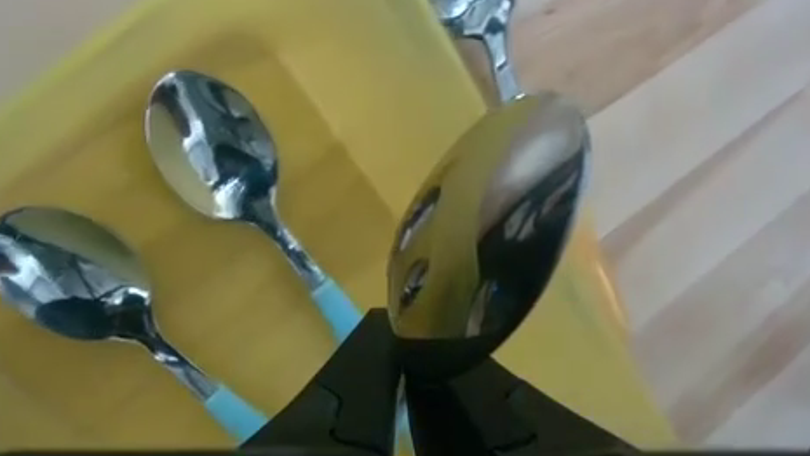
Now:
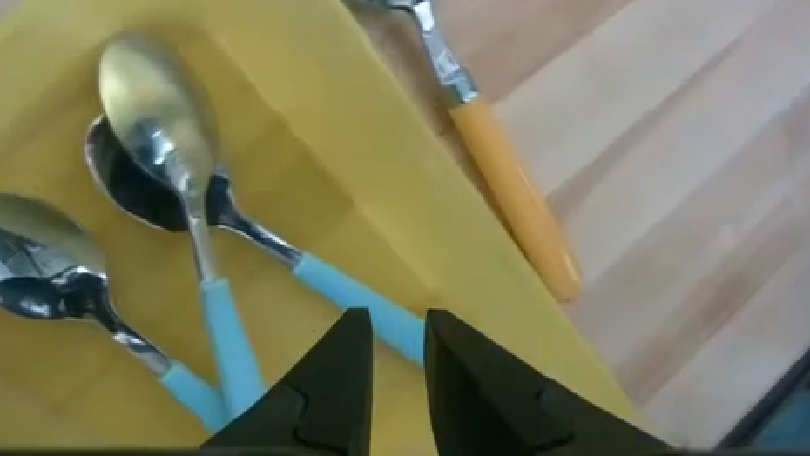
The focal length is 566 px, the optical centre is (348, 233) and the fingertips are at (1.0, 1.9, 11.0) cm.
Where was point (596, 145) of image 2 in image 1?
[652, 191]
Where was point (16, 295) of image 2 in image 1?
[63, 315]
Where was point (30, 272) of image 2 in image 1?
[79, 291]
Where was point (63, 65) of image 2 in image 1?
[122, 86]
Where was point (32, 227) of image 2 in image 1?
[82, 244]
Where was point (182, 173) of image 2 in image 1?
[234, 193]
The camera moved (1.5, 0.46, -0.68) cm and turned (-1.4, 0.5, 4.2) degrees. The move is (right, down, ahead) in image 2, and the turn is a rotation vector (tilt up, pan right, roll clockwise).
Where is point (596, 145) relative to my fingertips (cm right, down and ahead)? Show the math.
In image 1: (652, 191)
Lens distortion: small
With the camera's turn undone = (652, 191) rotated by (1.4, -0.5, -4.2) degrees = (642, 155)
Shift in x = 642 - 596 = 46 px
Pixels from centre = 642 - 348 = 294 px
Depth = (focal length × move right - pixels from centre × move ahead) / shift = (566 × 1.5 - 294 × (-0.68)) / 46 = (849 - (-199.92)) / 46 = 1048.92 / 46 = 22.8 cm
Right of the camera = (x - centre x) × depth / focal length = (596 - 348) × 22.8 / 566 = 10.0 cm
Down from the camera = (y - centre y) × depth / focal length = (145 - 233) × 22.8 / 566 = -3.5 cm
Offset = (right, down, depth) - fingertips = (10.0, -3.5, 22.8) - (1.0, 1.9, 11.0) = (9.0, -5.4, 11.8) cm
Between the fingers? no
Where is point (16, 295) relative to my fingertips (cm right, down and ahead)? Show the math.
In image 1: (63, 315)
Lens distortion: small
With the camera's turn undone = (63, 315) rotated by (1.4, -0.5, -4.2) degrees = (64, 322)
Shift in x = 64 - 16 = 48 px
Pixels from centre = 64 - 348 = -284 px
Depth = (focal length × move right - pixels from centre × move ahead) / shift = (566 × 1.5 - (-284) × (-0.68)) / 48 = (849 - 193.12) / 48 = 655.88 / 48 = 13.7 cm
Right of the camera = (x - centre x) × depth / focal length = (16 - 348) × 13.7 / 566 = -8.0 cm
Down from the camera = (y - centre y) × depth / focal length = (295 - 233) × 13.7 / 566 = 1.5 cm
Offset = (right, down, depth) - fingertips = (-8.0, 1.5, 13.7) - (1.0, 1.9, 11.0) = (-9.0, -0.4, 2.7) cm
Between the fingers? no
